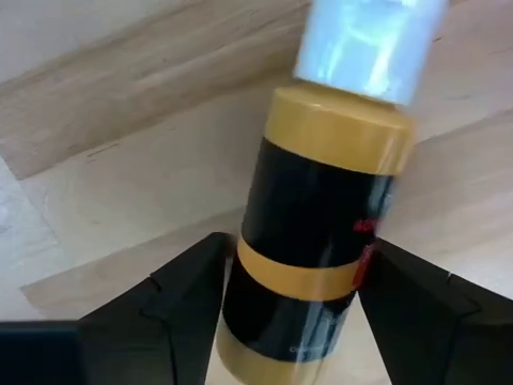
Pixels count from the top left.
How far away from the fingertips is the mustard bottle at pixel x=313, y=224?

About 35 millimetres.

